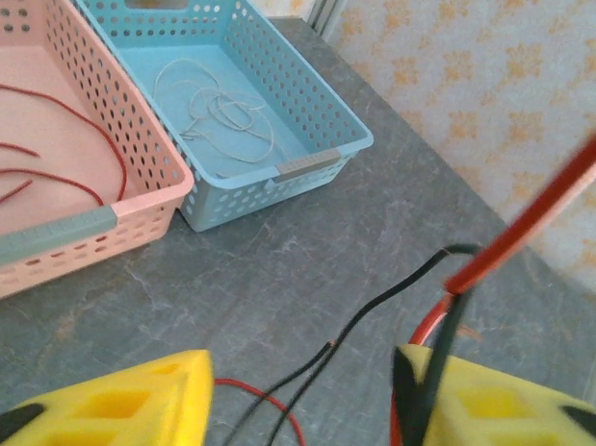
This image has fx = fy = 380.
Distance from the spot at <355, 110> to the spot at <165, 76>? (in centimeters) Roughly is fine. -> 29 centimeters
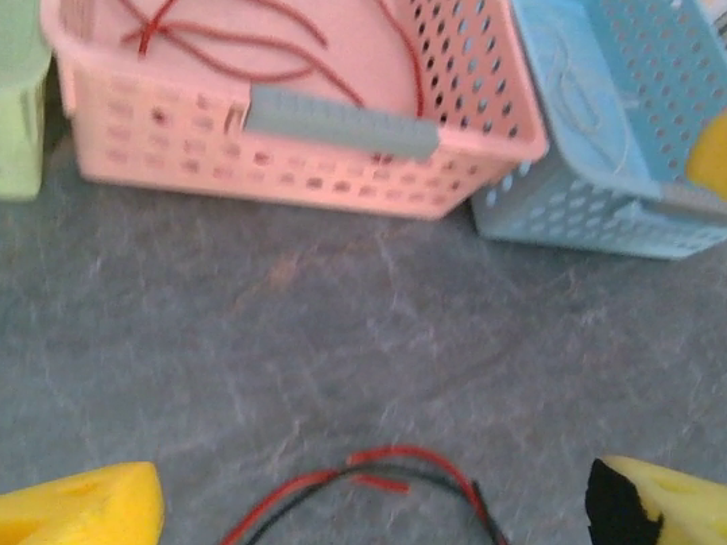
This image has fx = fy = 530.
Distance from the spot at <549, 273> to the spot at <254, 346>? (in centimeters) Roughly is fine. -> 20 centimeters
